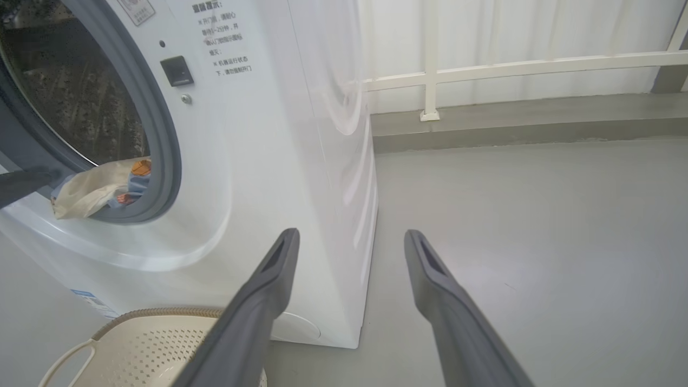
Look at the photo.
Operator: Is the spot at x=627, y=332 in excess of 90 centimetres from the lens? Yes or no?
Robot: no
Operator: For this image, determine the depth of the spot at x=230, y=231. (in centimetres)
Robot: 31.3 centimetres
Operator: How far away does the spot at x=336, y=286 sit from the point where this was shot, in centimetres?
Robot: 34.3 centimetres
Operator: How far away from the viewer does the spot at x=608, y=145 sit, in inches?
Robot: 34.1 inches
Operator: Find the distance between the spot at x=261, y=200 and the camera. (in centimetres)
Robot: 27.7 centimetres
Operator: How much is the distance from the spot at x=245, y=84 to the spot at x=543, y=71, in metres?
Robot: 1.164 metres
